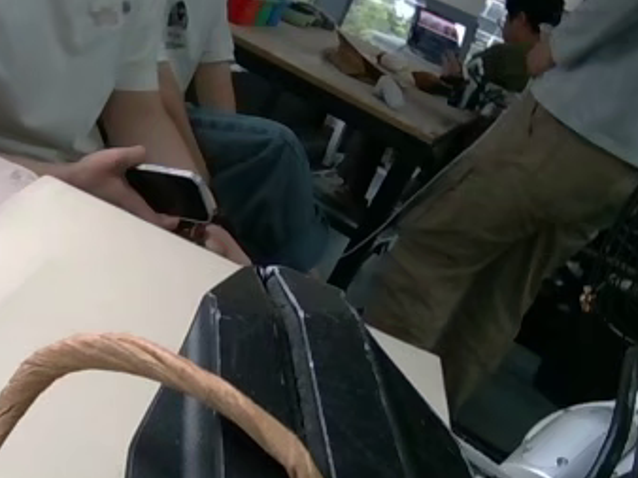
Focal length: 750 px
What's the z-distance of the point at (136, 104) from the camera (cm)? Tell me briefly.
96.4 centimeters from the camera.
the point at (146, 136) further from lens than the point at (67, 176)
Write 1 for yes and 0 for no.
1
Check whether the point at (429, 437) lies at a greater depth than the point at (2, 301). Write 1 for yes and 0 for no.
0
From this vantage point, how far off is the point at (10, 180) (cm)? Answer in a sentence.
The point at (10, 180) sits about 62.3 centimeters away.
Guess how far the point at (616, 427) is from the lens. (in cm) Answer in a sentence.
The depth is 34.0 centimeters.
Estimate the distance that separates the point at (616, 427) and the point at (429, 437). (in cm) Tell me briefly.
Estimated: 30.3 centimeters.
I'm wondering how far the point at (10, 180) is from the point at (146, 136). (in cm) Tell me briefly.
roughly 36.6 centimeters
